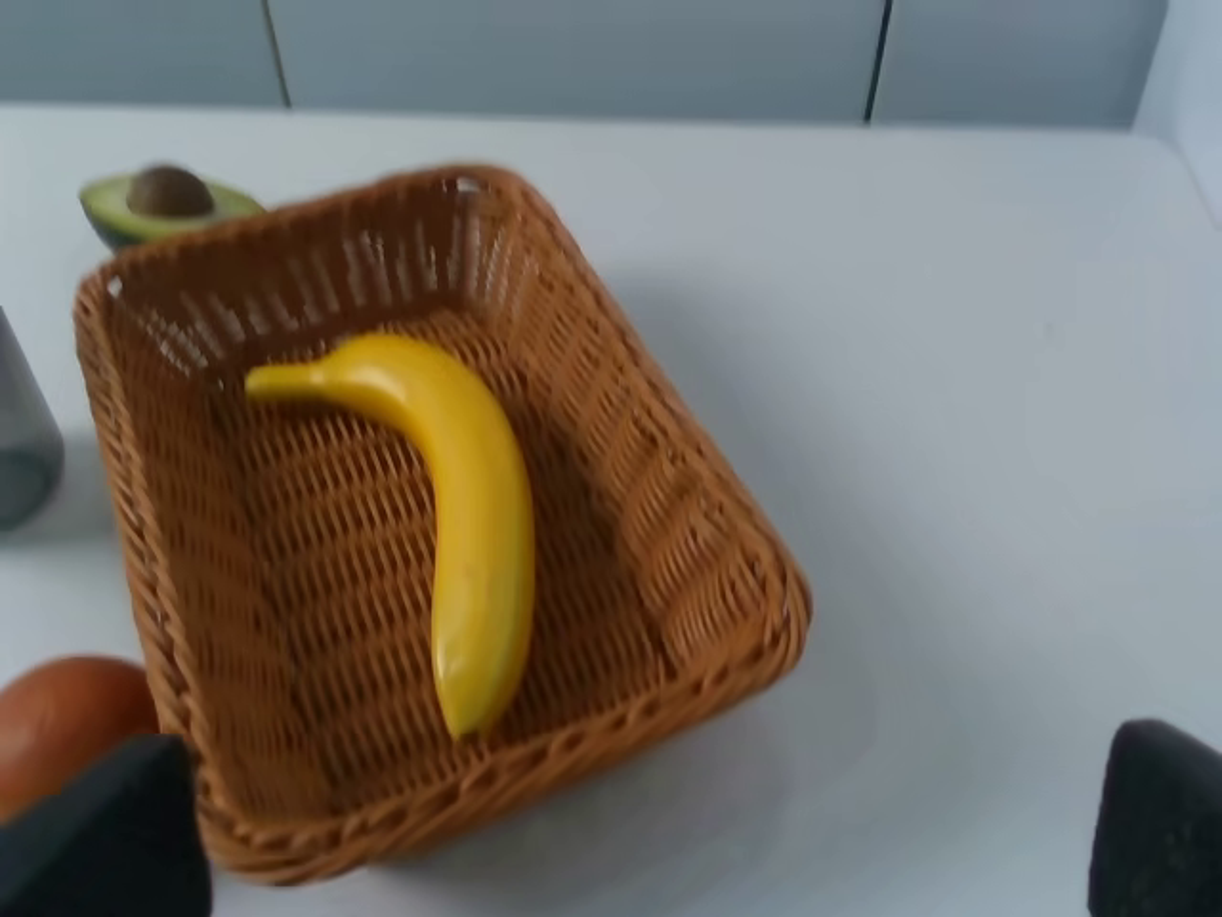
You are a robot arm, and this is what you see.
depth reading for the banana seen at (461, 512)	41.6 centimeters.
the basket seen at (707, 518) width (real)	20.2 centimeters.
